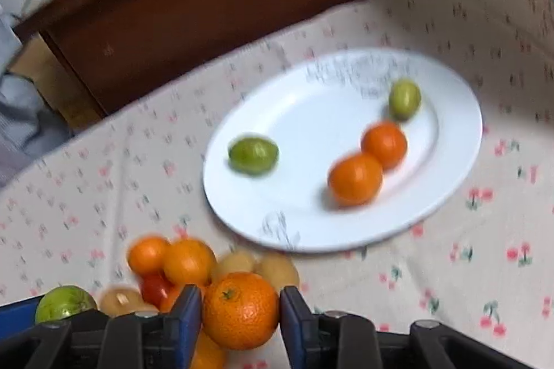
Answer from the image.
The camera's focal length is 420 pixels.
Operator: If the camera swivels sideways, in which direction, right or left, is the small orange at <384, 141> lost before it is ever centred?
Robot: left
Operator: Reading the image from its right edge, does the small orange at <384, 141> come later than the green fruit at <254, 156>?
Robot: no
